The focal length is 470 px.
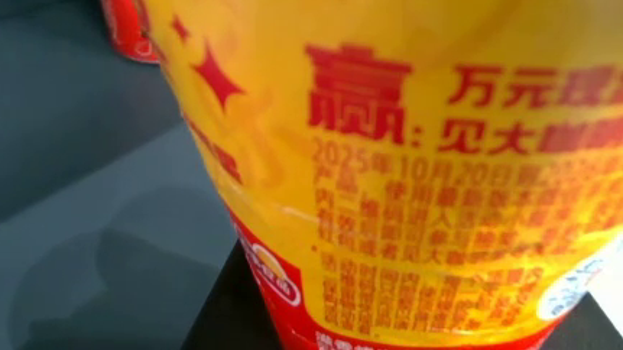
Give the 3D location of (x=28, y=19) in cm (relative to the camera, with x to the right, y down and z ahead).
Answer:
(-19.6, -10.8, 34.9)

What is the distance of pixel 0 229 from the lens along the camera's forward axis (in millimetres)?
250

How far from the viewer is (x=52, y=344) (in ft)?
0.73

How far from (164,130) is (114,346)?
0.467ft

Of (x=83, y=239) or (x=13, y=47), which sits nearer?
(x=83, y=239)

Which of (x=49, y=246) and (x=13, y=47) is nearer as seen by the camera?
(x=49, y=246)

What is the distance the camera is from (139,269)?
0.25 metres

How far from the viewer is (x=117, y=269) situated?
0.825ft

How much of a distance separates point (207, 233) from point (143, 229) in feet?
0.11

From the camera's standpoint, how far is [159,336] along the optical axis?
0.773 ft

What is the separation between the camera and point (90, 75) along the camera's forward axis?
332mm

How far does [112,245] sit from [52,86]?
12.5 centimetres

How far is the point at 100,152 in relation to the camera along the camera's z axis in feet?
0.97

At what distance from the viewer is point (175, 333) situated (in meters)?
0.24

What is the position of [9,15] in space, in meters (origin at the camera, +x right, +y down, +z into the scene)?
(-0.205, -0.109, 0.343)

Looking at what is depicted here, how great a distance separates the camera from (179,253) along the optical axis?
26.6 cm

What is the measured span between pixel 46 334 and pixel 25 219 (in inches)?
2.58

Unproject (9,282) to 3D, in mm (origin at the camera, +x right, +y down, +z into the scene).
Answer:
(-142, 51, 235)

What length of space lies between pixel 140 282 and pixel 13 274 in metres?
0.06

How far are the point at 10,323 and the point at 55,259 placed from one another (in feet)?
0.12
